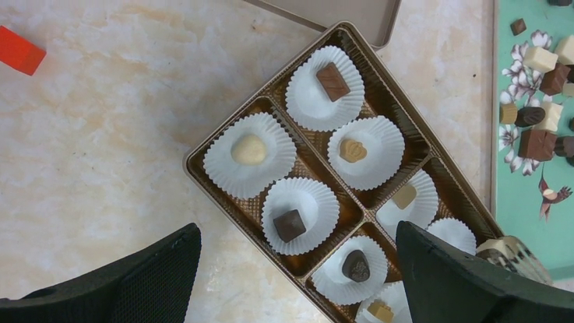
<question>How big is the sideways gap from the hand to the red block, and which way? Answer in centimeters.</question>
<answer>left: 23.2 centimeters</answer>
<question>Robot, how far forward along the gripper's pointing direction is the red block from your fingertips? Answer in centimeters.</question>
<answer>17.6 centimeters</answer>
